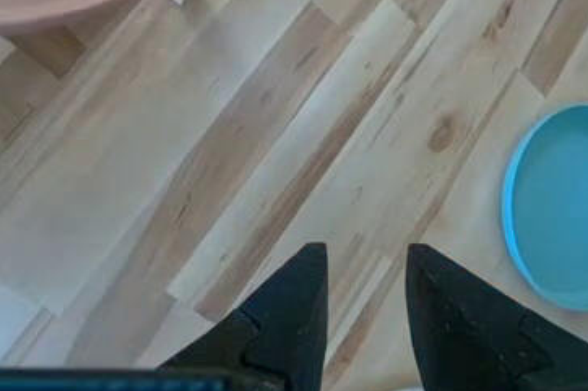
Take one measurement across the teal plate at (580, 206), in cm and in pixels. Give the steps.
True size: about 18.6 cm
Edge pixels: (581, 106), (581, 309)
Size in pixels = 309 - 106 = 203 px
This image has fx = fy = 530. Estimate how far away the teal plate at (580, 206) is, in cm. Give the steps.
Depth = focal length * true size / size in pixels = 530 * 18.6 / 203 = 48.6 cm
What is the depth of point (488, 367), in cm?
6.6
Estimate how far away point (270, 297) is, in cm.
7.8
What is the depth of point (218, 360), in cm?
6.1
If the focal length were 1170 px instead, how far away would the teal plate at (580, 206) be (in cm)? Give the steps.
Depth = focal length * true size / size in pixels = 1170 * 18.6 / 203 = 107.2 cm
